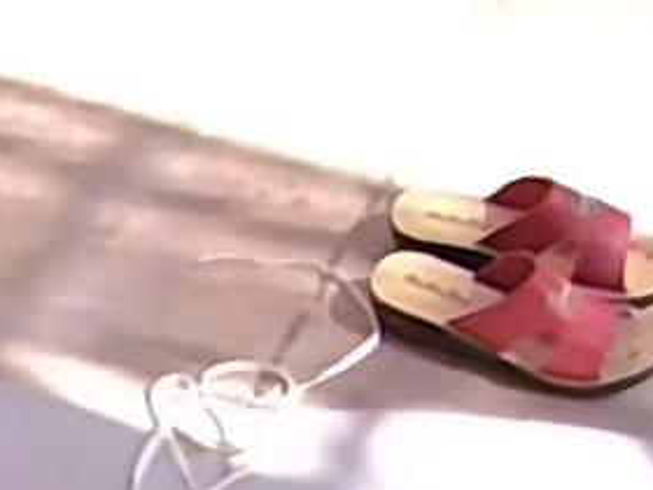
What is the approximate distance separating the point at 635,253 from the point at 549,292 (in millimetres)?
115

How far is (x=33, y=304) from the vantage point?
4.064 ft

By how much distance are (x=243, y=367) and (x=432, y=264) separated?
172mm

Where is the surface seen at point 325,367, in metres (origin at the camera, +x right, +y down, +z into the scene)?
(-0.001, 0.095, 1.165)

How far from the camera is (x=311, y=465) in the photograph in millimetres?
1079

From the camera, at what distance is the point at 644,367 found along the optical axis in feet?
3.70

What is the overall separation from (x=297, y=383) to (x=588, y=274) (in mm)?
248

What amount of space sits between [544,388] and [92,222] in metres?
0.42

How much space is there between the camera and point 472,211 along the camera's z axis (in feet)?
4.11

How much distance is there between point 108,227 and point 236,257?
118mm

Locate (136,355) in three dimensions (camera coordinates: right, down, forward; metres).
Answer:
(-0.151, 0.088, 1.191)

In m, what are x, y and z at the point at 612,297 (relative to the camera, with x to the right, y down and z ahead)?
(0.218, 0.040, 1.151)

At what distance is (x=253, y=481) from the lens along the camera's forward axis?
42.18 inches

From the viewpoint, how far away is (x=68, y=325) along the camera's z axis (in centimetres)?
122.3

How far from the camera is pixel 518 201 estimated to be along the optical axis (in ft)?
4.04

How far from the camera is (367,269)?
123.8 cm

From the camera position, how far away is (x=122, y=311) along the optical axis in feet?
4.05

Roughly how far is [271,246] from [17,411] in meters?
0.27
